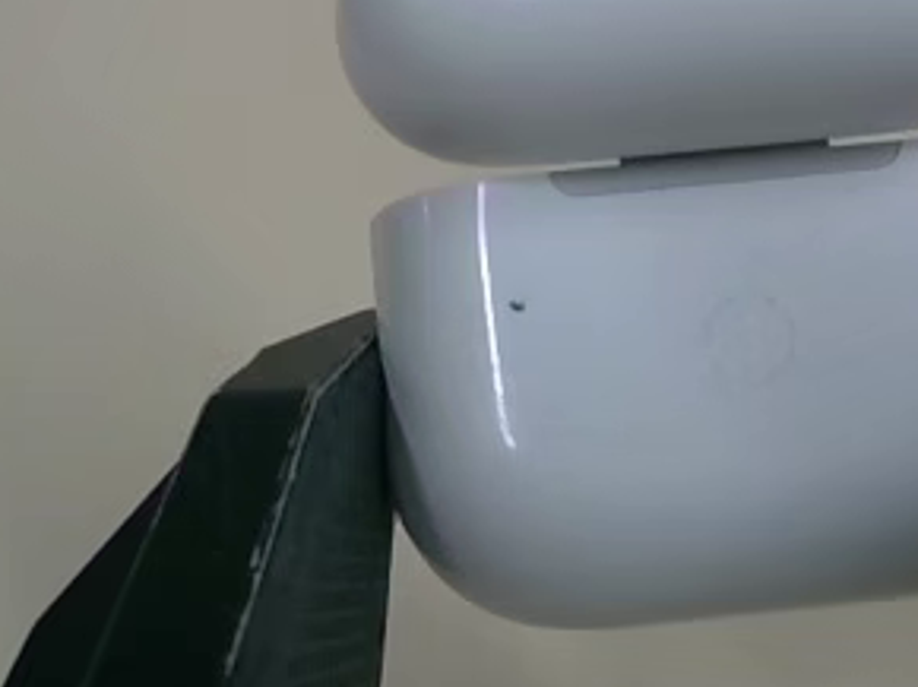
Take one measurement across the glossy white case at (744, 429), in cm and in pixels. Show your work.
True size ≈ 3.1 cm
Edge pixels: (715, 155), (763, 605)
Apparent size = sqrt((763 - 715)^2 + (605 - 155)^2) = 453 px
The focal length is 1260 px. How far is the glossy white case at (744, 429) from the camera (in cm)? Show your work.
Depth = focal length * true size / apparent size = 1260 * 3.1 / 453 = 8.6 cm
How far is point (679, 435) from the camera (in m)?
0.084
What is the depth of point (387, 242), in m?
0.092
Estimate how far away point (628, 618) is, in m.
0.086
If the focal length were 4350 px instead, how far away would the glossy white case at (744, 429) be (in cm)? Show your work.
Depth = focal length * true size / apparent size = 4350 * 3.1 / 453 = 29.8 cm
